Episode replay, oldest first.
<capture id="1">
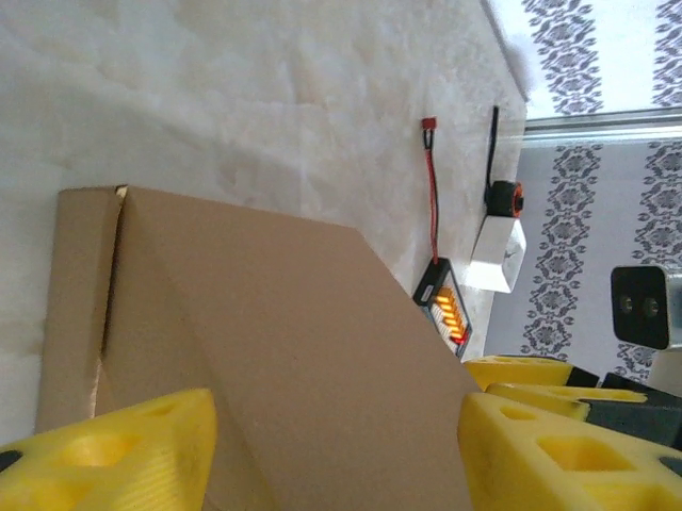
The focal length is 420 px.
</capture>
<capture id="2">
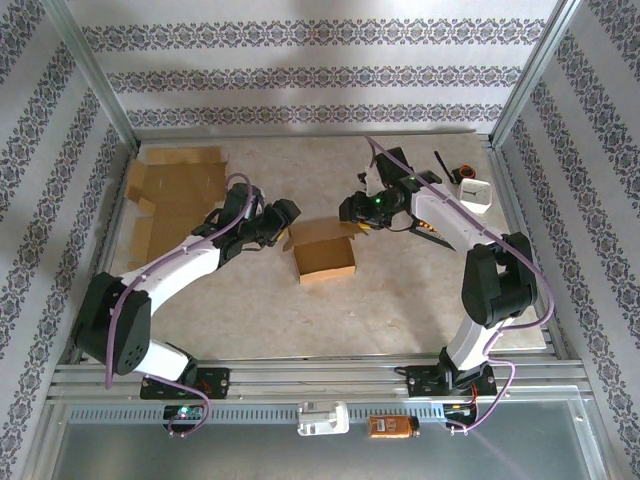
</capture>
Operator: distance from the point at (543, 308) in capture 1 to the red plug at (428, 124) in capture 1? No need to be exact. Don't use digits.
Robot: forty-four centimetres
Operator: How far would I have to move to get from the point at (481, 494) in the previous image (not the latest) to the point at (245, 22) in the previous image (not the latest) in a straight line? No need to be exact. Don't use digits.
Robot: twenty-five centimetres
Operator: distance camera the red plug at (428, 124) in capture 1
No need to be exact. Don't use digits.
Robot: forty-one centimetres
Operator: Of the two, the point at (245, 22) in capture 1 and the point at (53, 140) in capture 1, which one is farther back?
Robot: the point at (245, 22) in capture 1
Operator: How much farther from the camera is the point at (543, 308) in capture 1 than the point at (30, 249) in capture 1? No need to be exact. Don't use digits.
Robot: fifty-two centimetres
